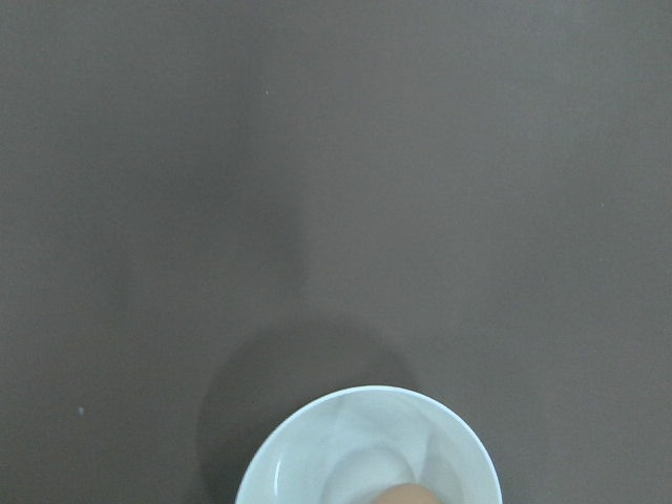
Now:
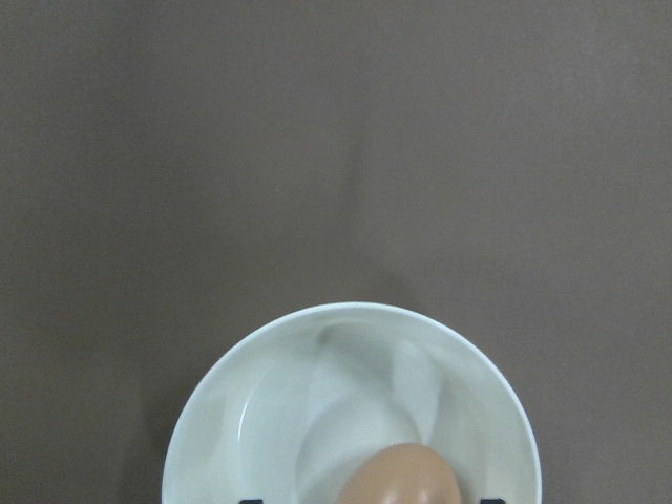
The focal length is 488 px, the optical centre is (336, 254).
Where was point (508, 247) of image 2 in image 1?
[477, 327]
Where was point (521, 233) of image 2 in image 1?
[486, 316]
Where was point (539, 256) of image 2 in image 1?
[500, 333]
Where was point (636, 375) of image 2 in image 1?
[573, 421]
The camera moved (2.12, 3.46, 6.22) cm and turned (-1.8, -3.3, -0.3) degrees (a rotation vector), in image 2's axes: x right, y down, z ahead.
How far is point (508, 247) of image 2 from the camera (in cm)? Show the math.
Same point in image 1: (477, 327)
Lens distortion: small
Without the rotation = (477, 327) rotated by (1.8, 3.3, 0.3) degrees = (507, 313)
Shift in y = 313 − 247 = 66 px
Pixels from centre = 313 − 254 = 59 px
Depth = (focal length × move down − pixels from centre × move ahead) ÷ shift = (488 × 3.46 − 59 × 6.22) ÷ 66 = (1688.48 − 366.98) ÷ 66 = 1321.5 ÷ 66 = 20.0 cm
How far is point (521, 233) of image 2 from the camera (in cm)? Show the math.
Same point in image 1: (486, 316)
Lens distortion: small
Without the rotation = (486, 316) rotated by (1.8, 3.3, 0.3) degrees = (516, 302)
Shift in y = 302 − 233 = 69 px
Pixels from centre = 302 − 254 = 48 px
Depth = (focal length × move down − pixels from centre × move ahead) ÷ shift = (488 × 3.46 − 48 × 6.22) ÷ 69 = (1688.48 − 298.56) ÷ 69 = 1389.92 ÷ 69 = 20.1 cm
